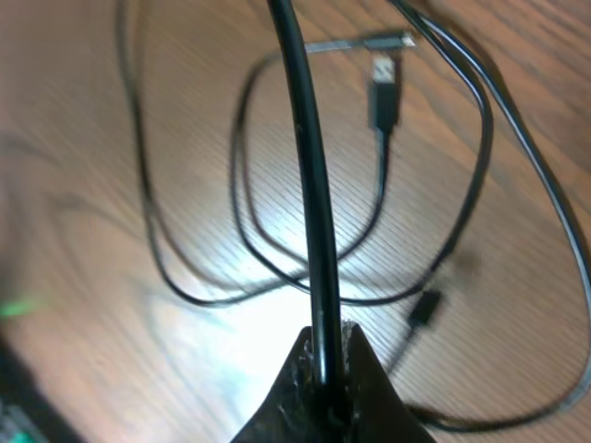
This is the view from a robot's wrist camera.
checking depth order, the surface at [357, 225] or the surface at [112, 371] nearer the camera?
The surface at [357, 225] and the surface at [112, 371] differ in depth, and the closer of them is the surface at [357, 225].
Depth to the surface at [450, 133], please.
In this image, the depth of the surface at [450, 133] is roughly 22.3 cm.
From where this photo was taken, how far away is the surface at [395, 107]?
In camera coordinates, the surface at [395, 107] has a depth of 23.3 cm.
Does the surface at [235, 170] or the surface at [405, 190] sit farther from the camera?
Between the surface at [235, 170] and the surface at [405, 190], the object deeper in the scene is the surface at [235, 170].
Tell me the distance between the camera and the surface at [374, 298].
Looking through the camera, the surface at [374, 298] is about 25.1 cm away.
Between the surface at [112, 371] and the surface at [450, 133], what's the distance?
The Euclidean distance from the surface at [112, 371] to the surface at [450, 133] measures 32.5 cm.
